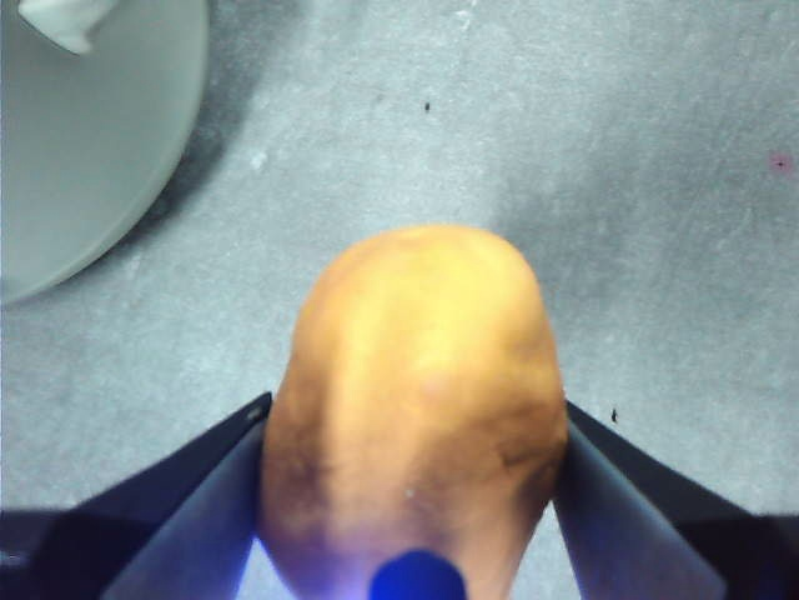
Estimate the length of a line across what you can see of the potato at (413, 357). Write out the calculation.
True span ≈ 5.7 cm
Edges: (413, 226), (413, 548)
Apparent span = 548 − 226 = 322 px
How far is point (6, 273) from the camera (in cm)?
22.5
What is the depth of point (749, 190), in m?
0.248
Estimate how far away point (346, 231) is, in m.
0.271
